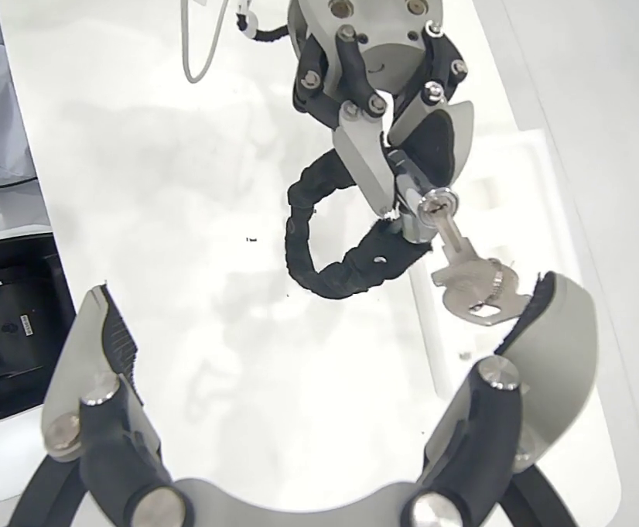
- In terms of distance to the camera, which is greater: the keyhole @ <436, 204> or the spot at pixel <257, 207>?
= spot at pixel <257, 207>
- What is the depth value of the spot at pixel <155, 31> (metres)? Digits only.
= 0.430
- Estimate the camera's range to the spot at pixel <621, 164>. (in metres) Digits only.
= 1.259
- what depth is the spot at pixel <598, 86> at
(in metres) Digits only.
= 1.265
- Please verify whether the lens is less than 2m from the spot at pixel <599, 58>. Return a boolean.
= true
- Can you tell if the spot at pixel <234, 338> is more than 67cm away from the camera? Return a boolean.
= false
